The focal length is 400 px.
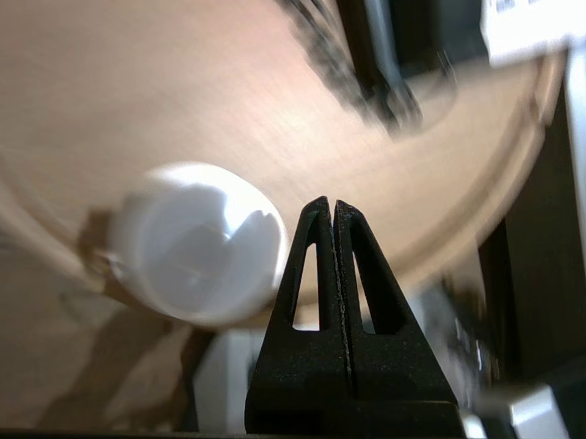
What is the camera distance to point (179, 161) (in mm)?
233

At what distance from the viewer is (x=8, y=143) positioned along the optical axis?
0.669 feet

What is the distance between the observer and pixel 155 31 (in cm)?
22.0

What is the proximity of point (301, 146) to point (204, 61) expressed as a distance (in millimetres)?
74

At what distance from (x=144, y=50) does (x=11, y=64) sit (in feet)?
0.208

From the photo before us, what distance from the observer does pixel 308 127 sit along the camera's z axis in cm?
24.8

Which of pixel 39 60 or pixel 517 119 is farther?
pixel 517 119

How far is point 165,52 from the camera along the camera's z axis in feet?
0.731

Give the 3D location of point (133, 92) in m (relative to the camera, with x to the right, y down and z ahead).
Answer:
(-0.087, -0.070, 0.221)

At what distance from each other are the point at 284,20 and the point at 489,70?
142 millimetres

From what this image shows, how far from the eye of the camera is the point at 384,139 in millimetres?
258

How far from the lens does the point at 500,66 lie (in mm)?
269

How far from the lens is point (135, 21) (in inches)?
8.50

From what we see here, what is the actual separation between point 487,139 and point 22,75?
0.919 ft

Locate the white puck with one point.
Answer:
(195,244)

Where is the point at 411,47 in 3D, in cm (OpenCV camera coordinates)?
(6.6, -9.6, 22.1)

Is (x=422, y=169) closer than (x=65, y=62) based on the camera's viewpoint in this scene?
No
